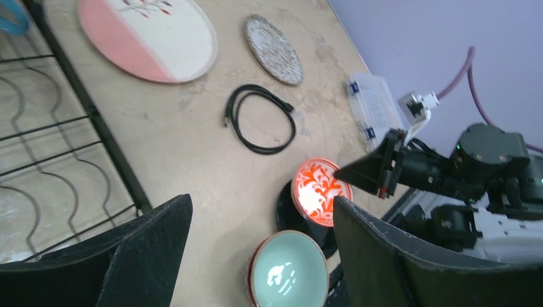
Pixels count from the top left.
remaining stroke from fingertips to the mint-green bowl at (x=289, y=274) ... 5.6 centimetres
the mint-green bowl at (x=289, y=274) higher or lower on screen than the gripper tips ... lower
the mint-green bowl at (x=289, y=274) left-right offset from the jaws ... 2.7 centimetres right
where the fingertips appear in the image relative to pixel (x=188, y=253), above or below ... above
